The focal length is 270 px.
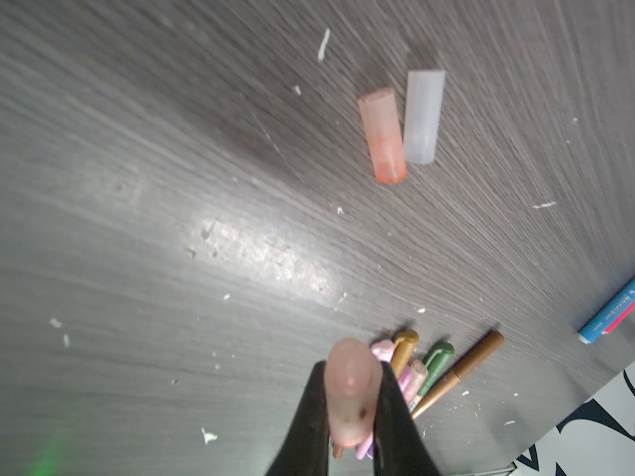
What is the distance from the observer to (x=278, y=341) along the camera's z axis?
0.568 feet

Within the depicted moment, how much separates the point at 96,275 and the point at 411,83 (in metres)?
0.15

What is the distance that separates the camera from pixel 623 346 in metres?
0.42

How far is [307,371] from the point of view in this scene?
0.20 meters

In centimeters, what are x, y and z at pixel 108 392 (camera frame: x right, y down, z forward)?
(-11.0, 7.7, 15.8)

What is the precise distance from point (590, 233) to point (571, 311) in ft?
0.41

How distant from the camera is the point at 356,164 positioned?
0.12 meters

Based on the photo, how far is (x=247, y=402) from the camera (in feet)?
0.64

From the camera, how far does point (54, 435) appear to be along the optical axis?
16.3cm

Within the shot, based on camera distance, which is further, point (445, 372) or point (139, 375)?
point (445, 372)

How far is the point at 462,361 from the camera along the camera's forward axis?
253 mm

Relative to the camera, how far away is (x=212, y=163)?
0.11 meters

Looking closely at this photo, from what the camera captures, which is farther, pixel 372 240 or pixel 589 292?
pixel 589 292

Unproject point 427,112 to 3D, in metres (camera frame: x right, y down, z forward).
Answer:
(0.047, -0.050, 0.107)

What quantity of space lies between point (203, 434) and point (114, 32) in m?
0.22

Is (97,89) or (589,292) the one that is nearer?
(97,89)

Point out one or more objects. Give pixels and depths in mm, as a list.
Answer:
- pink cap [348,395]: 76 mm

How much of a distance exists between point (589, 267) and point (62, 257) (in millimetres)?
396
